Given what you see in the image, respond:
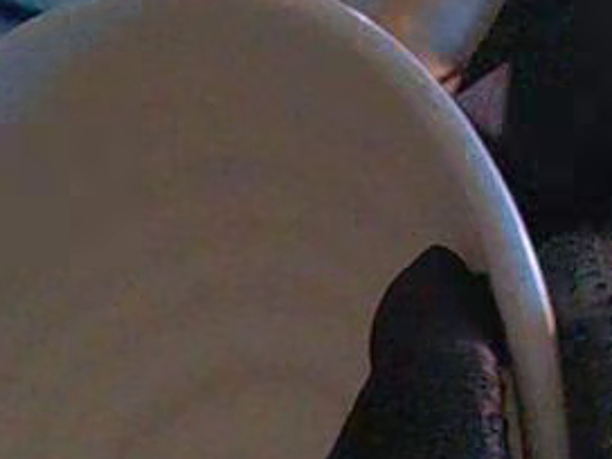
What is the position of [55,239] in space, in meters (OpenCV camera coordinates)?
(-0.041, 0.002, 0.158)

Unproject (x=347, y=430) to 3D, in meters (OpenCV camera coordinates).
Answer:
(0.003, 0.015, 0.068)

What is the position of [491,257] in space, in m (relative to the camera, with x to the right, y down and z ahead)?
(0.016, 0.002, 0.076)

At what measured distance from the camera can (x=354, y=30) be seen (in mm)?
95

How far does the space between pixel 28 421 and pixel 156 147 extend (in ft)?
0.179

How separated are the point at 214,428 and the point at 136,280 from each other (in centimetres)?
2.8

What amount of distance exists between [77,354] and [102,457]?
0.059 ft

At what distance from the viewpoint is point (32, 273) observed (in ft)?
0.526

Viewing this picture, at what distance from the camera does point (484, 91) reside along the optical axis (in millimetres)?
545

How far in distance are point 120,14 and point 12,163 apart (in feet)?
0.122

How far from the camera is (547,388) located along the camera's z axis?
68 millimetres

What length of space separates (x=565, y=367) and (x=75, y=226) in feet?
0.346

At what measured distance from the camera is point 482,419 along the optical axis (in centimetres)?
6.3

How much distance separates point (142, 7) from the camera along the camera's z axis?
12.6 cm

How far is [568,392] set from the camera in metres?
0.067

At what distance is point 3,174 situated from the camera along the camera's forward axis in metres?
0.154

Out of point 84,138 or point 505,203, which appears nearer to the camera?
point 505,203

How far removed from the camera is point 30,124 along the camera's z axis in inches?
5.89

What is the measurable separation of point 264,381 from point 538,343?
0.076m

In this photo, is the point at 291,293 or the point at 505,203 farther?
the point at 291,293
